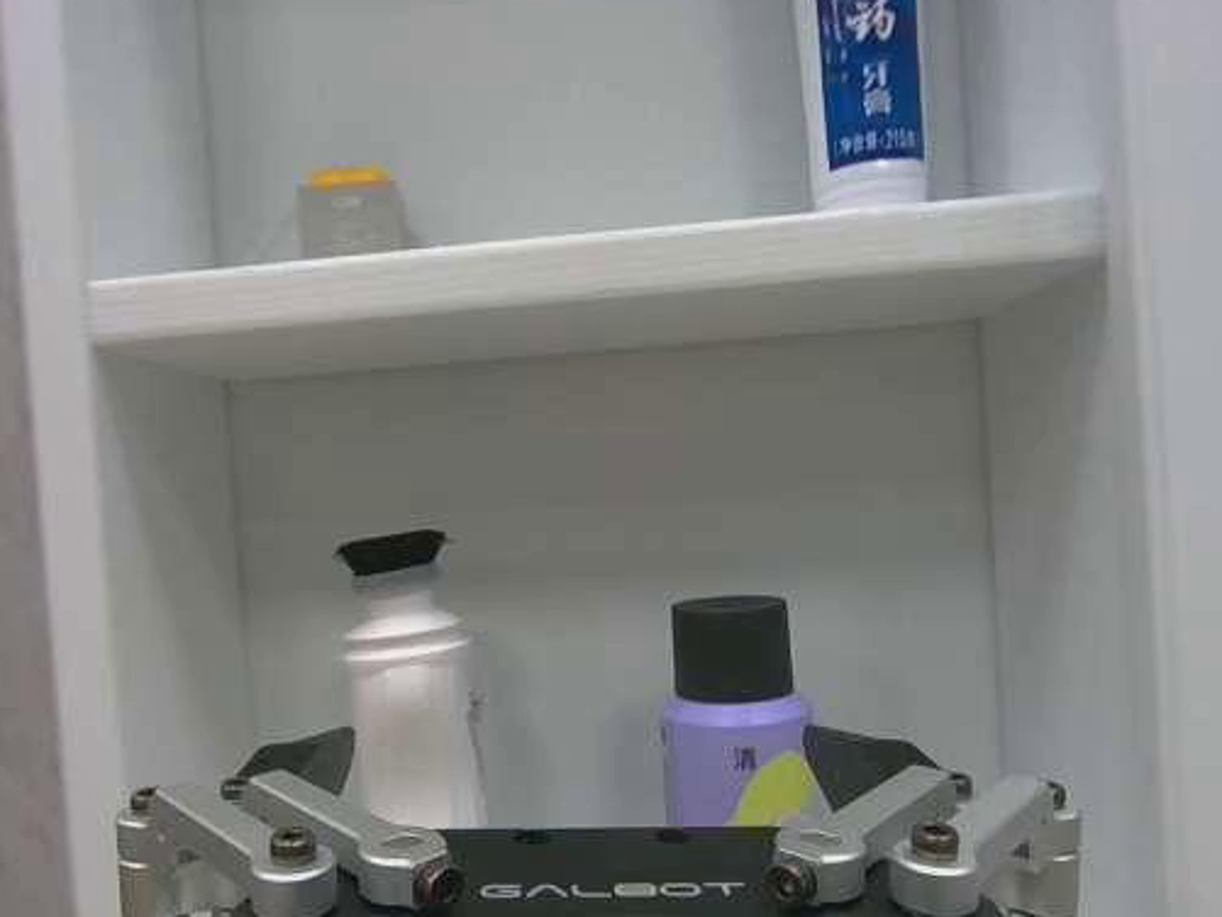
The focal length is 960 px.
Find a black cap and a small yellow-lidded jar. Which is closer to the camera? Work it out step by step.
Black cap: pixel (732, 652), depth ≈ 26.6 cm
Small yellow-lidded jar: pixel (350, 213), depth ≈ 30.9 cm
Depths: 26.6 < 30.9
Closer: black cap
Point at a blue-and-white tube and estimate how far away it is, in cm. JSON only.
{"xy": [869, 62], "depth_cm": 27.4}
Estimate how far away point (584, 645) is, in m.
0.343
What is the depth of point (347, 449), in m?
0.345
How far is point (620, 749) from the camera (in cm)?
34.3
